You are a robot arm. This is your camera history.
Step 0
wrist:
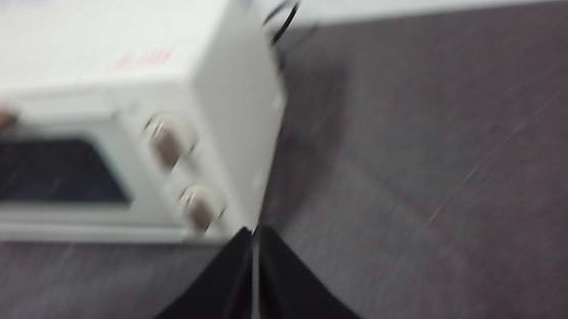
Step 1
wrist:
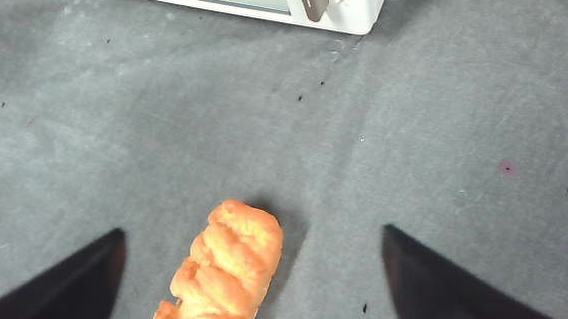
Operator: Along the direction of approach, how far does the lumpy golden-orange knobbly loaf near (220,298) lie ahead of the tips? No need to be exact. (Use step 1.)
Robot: About 5 inches
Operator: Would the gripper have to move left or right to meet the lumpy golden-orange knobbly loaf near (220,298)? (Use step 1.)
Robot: Left
